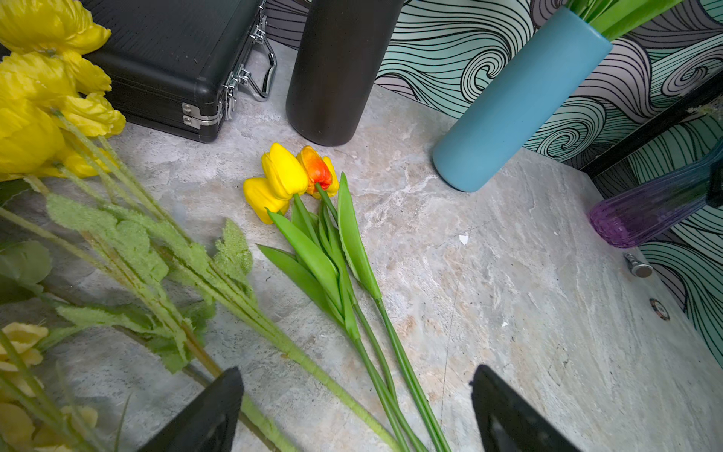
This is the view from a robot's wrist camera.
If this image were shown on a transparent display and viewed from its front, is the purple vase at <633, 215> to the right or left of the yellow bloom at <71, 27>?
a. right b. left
a. right
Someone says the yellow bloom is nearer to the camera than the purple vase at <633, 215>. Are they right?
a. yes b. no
a. yes
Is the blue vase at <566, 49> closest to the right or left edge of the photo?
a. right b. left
a. right
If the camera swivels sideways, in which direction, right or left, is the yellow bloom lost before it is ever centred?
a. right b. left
a. right
